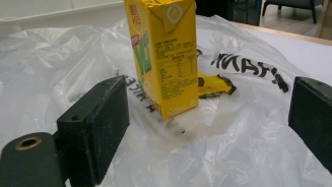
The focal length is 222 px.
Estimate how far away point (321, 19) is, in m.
1.437
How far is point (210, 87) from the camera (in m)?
0.249
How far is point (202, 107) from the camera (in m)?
0.228
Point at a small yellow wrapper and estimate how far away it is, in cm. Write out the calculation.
Position in the image: (215, 85)
Edges: (217, 74), (217, 96)
Size in the image = 96 − 74 = 22 px
True size ≈ 2.5 cm
Depth = focal length × true size / size in the image = 222 × 2.5 / 22 = 25.2 cm
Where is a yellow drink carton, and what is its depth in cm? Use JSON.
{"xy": [165, 47], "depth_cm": 18.1}
